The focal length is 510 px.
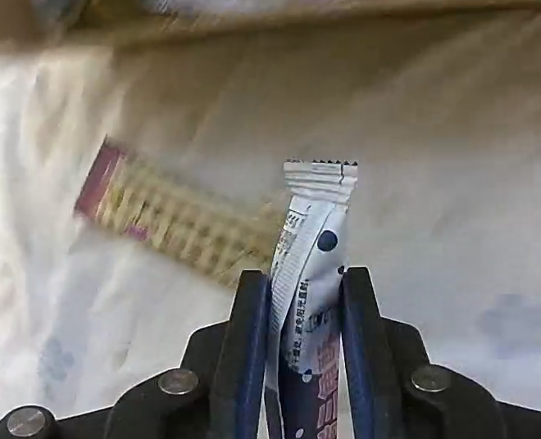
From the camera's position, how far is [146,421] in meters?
0.071

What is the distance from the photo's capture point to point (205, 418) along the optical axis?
3.05 inches

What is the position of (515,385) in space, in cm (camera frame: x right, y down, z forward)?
(7.5, 5.4, 13.9)

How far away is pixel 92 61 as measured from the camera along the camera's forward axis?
0.250 metres

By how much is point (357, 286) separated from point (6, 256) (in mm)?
231

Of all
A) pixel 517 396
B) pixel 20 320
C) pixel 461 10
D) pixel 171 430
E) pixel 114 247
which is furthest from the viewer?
pixel 20 320

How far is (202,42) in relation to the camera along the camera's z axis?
0.215m

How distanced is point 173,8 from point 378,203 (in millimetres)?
92

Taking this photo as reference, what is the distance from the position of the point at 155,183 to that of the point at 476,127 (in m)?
0.134

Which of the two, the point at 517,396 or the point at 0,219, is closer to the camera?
the point at 517,396

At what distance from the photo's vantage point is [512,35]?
151 millimetres

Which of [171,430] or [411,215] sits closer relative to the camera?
[171,430]

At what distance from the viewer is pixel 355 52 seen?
0.179 meters

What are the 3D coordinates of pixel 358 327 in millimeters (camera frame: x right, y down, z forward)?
(16, 20, 93)

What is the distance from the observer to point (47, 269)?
243mm

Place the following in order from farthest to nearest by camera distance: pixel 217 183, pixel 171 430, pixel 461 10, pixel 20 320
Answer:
1. pixel 20 320
2. pixel 217 183
3. pixel 461 10
4. pixel 171 430

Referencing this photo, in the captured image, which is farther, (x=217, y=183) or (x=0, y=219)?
(x=0, y=219)

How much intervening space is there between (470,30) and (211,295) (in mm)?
138

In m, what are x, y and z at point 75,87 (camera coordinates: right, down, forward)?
(-0.107, -0.069, 0.253)

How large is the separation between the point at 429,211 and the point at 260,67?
0.091m

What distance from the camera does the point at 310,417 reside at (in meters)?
0.105

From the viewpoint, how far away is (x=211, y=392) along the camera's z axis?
0.263 feet

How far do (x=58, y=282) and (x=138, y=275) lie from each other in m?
0.056
